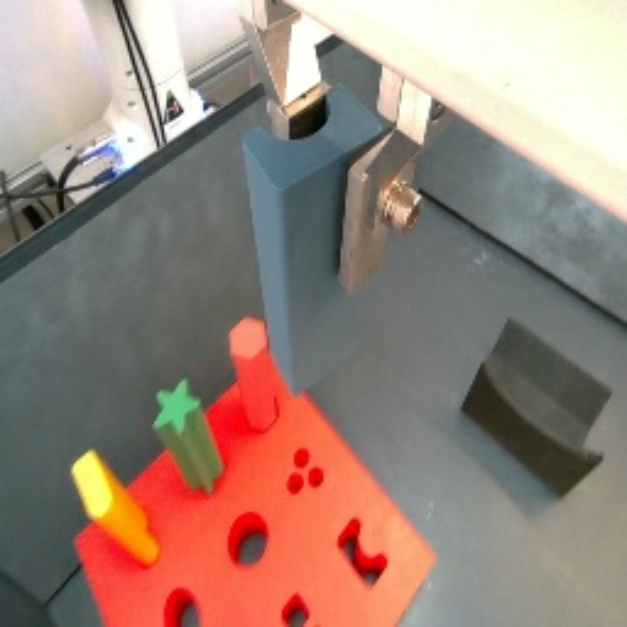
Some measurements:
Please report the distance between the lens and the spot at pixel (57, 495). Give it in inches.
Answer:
approx. 14.5 inches
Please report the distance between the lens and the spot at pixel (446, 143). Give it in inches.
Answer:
approx. 24.3 inches
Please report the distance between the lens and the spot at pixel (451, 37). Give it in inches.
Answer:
approx. 2.7 inches
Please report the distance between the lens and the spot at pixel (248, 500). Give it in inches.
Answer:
approx. 14.2 inches
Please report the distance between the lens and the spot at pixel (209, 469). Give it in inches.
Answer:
approx. 13.6 inches
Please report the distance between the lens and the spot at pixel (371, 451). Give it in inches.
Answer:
approx. 17.0 inches
